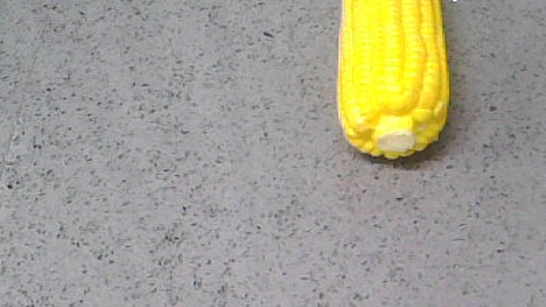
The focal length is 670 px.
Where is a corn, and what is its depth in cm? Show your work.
Position in the image: (395, 32)
Opposite edges: (339, 32), (445, 32)
Apparent size = 445 - 339 = 106 px
Real size ≈ 5.0 cm
Depth = focal length * real size / apparent size = 670 * 5.0 / 106 = 31.6 cm
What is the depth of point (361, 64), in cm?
29.7
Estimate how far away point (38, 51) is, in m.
0.362
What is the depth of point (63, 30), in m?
0.371
